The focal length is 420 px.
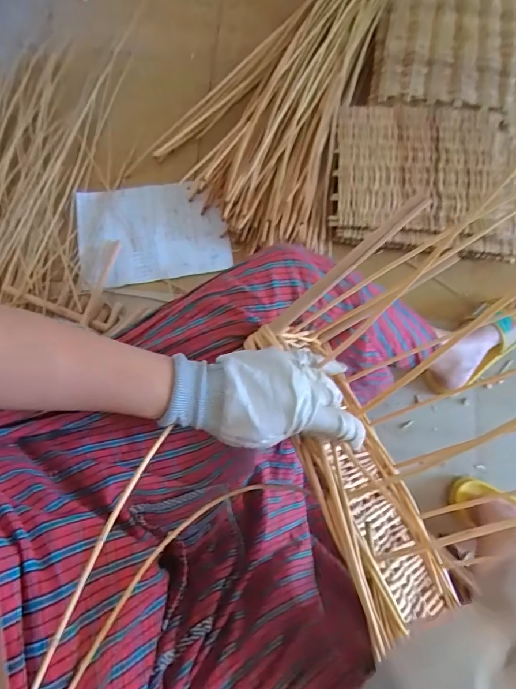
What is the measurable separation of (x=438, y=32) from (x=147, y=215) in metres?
0.73

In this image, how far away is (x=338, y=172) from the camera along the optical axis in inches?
31.99

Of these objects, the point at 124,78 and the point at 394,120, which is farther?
the point at 124,78

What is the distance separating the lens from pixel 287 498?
0.67m

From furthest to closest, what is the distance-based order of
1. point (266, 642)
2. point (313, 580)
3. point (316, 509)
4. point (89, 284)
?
point (89, 284) → point (316, 509) → point (313, 580) → point (266, 642)

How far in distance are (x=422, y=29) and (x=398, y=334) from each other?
0.71m

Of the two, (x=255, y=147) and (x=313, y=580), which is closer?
(x=313, y=580)

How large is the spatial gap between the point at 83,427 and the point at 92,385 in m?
0.10

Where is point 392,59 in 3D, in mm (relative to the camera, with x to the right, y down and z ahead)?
(285, -604, 872)

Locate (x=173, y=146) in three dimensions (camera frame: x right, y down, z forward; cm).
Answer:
(-18.2, -42.7, 88.6)

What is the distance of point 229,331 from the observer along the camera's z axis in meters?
0.46

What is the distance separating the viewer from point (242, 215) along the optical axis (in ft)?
2.64

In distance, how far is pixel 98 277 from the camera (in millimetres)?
834

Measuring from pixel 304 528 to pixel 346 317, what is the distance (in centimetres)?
34.9

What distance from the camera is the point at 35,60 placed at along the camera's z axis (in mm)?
911

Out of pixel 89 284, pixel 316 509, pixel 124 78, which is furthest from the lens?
pixel 124 78

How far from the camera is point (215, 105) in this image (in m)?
0.88

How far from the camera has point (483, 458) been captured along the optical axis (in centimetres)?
77.9

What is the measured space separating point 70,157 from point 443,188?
2.525 feet

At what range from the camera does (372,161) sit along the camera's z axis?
2.664ft

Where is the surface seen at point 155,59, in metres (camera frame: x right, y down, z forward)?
(-0.239, -0.668, 0.952)

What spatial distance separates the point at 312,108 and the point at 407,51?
0.24 m

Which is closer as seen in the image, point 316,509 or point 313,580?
point 313,580
